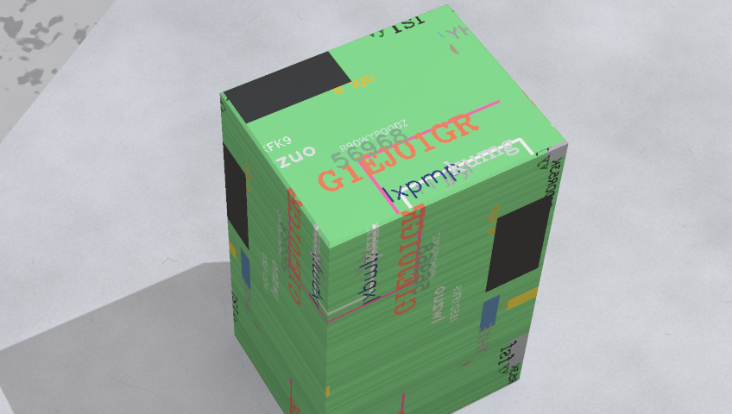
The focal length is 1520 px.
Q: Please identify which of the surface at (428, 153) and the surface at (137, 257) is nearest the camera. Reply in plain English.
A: The surface at (428, 153).
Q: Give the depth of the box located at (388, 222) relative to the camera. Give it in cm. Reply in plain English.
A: Its depth is about 39.1 centimetres.
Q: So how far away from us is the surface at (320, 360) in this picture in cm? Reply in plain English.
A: Somewhere near 43.1 centimetres.
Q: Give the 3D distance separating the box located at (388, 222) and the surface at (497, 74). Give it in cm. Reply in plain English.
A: 6.1 centimetres or so.
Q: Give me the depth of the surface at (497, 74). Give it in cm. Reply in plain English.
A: Its depth is about 42.4 centimetres.
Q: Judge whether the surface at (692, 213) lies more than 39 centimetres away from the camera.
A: Yes
